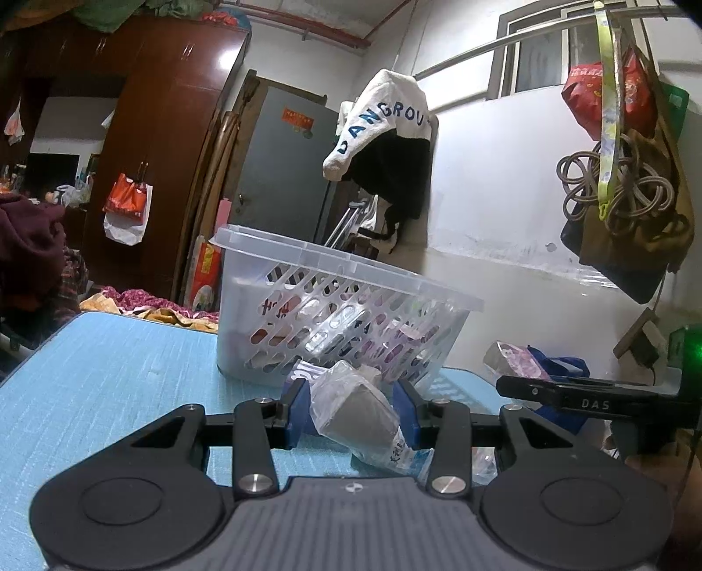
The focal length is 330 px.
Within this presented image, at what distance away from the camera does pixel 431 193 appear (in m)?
1.376

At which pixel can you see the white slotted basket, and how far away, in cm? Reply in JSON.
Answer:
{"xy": [334, 325], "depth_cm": 29.3}

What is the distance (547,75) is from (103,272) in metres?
2.846

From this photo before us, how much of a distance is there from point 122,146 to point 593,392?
2.652 metres

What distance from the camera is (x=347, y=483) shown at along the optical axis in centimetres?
6.5

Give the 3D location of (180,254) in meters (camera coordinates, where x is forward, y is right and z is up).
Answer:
(2.158, -1.254, 0.425)

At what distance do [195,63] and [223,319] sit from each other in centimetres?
253.6

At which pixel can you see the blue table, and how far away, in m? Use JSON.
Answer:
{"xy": [110, 374], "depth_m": 0.212}

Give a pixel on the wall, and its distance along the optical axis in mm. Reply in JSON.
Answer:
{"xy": [483, 211], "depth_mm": 1080}

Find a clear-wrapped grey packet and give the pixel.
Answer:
[358, 406]

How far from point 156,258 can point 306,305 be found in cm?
223.4

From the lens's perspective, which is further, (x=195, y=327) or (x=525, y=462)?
(x=195, y=327)

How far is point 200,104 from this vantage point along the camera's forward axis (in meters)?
1.821

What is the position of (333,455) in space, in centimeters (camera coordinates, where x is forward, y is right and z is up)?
(22.3, -1.3, -10.4)

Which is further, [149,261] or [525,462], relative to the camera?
[149,261]

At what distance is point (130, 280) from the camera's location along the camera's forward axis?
1966mm

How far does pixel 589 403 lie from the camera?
176 millimetres

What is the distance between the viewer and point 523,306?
87.9cm

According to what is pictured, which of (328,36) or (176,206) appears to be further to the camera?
(328,36)

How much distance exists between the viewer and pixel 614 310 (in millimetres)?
607

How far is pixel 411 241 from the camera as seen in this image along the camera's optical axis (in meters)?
1.476
